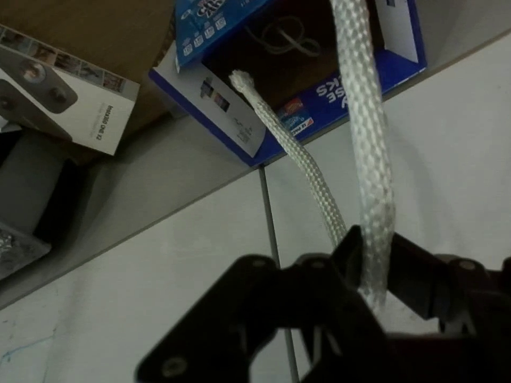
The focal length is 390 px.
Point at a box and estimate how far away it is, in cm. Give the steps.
Pixel: (27, 86)
Endpoints: (14, 129), (50, 47)
Size in the image = sqrt((50 - 14)^2 + (129 - 47)^2) = 90 px
Actual size ≈ 13.7 cm
Distance from the camera = focal length * actual size / size in the image = 390 * 13.7 / 90 = 59.4 cm
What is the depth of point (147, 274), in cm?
46.8
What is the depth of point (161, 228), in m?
0.51
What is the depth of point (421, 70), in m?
0.44
